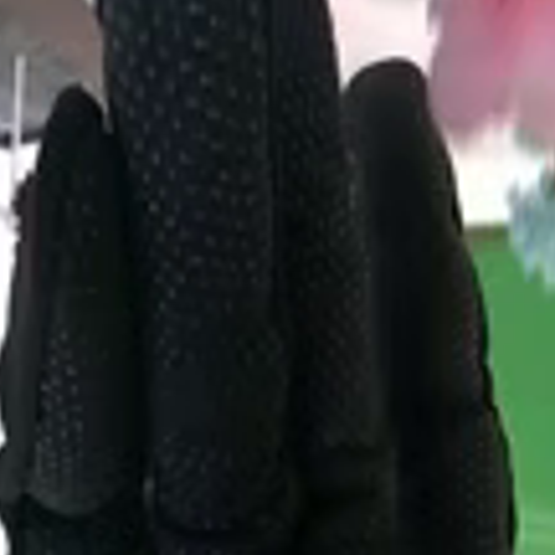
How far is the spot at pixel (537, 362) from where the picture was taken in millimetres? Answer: Around 1137 mm.
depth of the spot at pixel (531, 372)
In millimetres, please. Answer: Roughly 1141 mm from the viewpoint.
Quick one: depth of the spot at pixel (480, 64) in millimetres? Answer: Its depth is about 111 mm.
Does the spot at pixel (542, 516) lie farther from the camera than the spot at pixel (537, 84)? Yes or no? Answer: yes
